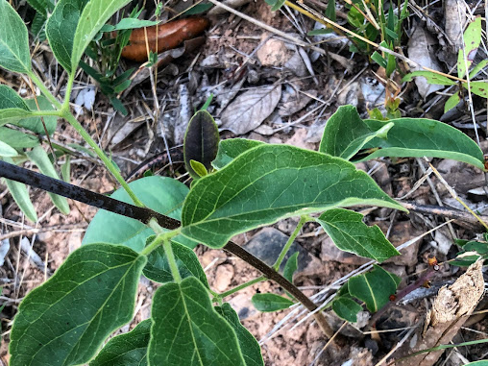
Between the spot at (170, 205) and the brown curved pod, the one that comes first in depth is the spot at (170, 205).
Between the spot at (88, 309) and the small rock seen at (273, 54), the one that comes first in depth is the spot at (88, 309).
The picture puts the spot at (285, 73) at a depth of 18 inches.
Straight-line distance, the small rock seen at (273, 54) to the brown curved pod seen at (162, 37): 3 inches.
The distance between the lens and the spot at (268, 70) is 18 inches.
From the spot at (285, 73) to the spot at (170, 205) it is 5 inches.
In the real scene, the spot at (268, 70) and the spot at (88, 309) are separated by 10 inches, point to point.
